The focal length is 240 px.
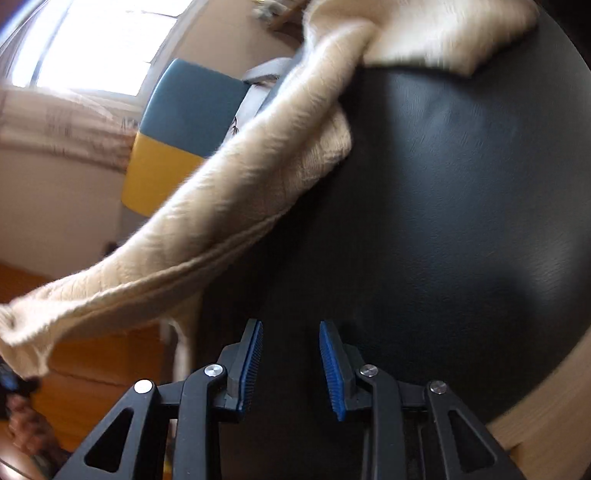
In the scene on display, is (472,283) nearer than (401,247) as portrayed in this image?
Yes

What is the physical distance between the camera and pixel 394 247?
0.435 feet

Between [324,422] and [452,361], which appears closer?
[452,361]

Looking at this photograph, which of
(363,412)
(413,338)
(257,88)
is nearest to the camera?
(363,412)

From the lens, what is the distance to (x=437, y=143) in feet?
0.395

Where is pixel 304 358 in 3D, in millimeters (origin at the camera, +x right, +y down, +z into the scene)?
(7, 85, 155)

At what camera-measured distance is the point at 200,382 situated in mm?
65

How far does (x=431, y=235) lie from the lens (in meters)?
0.115

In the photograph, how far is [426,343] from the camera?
0.326 ft

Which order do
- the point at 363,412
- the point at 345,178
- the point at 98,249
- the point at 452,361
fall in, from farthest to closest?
the point at 98,249 → the point at 345,178 → the point at 452,361 → the point at 363,412

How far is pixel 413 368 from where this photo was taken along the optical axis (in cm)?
9.9

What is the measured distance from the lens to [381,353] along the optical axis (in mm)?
117

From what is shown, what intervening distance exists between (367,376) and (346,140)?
0.540ft

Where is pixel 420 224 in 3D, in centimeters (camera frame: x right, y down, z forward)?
(7.1, -1.0, 12.2)

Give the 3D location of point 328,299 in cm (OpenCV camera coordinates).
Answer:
(2.3, 4.0, 15.7)

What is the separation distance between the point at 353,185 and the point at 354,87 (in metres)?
0.118

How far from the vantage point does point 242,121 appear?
0.738 m

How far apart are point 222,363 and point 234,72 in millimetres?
1312

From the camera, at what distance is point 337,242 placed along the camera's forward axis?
16.6 centimetres

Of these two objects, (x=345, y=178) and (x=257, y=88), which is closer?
(x=345, y=178)

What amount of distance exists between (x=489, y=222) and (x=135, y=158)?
3.931 ft

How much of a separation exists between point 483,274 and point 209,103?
1037mm

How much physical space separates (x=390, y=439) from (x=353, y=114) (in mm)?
222
